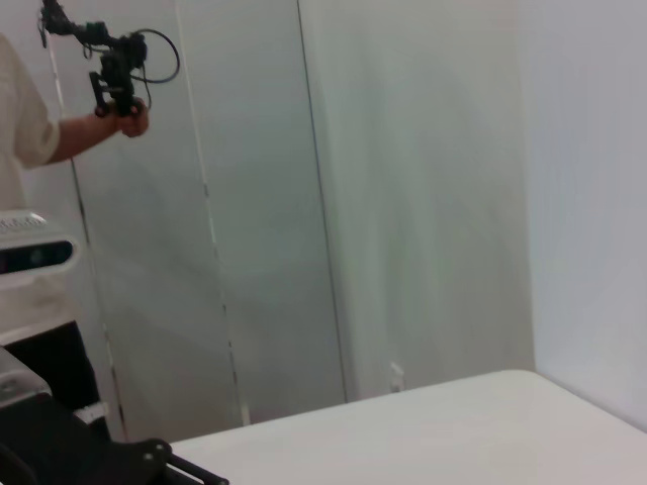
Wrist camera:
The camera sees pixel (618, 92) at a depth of 0.56 meters.
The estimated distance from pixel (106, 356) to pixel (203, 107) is 0.76 meters.
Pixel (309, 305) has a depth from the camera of 1.87 meters.
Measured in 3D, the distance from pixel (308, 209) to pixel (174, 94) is 0.51 meters.
